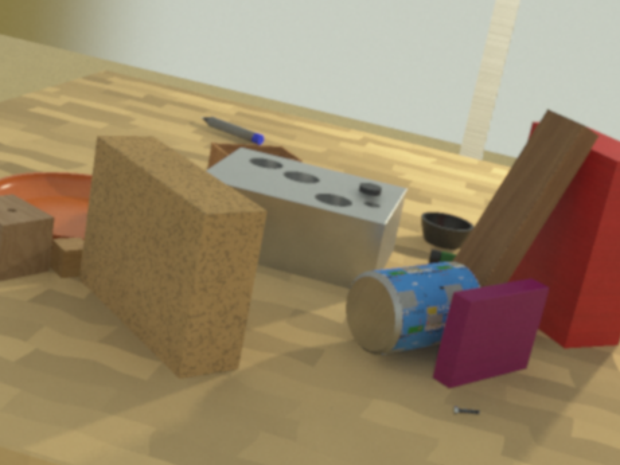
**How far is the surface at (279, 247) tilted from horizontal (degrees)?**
about 90 deg

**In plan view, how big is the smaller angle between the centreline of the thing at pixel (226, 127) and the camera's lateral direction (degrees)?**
about 36 deg

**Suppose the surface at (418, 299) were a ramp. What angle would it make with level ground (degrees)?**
about 50 deg

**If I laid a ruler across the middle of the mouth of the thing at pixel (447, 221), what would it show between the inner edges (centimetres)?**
about 5.9 cm

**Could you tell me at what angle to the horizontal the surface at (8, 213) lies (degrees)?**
about 1 deg

